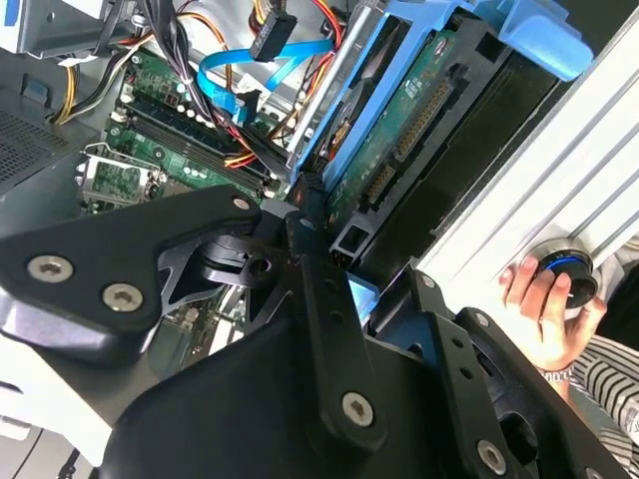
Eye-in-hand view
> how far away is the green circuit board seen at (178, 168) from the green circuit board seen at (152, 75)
8.6 centimetres
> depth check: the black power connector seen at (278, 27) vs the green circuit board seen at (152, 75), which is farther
the green circuit board
